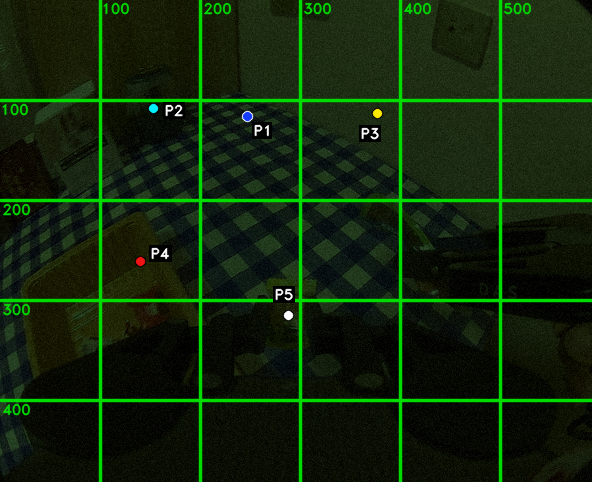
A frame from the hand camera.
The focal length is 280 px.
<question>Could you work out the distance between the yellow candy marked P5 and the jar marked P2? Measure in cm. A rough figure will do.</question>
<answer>53 cm</answer>
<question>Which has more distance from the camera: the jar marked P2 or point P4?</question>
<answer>the jar marked P2</answer>
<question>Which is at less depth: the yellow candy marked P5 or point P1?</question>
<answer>the yellow candy marked P5</answer>
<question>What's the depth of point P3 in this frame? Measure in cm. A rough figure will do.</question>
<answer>46 cm</answer>
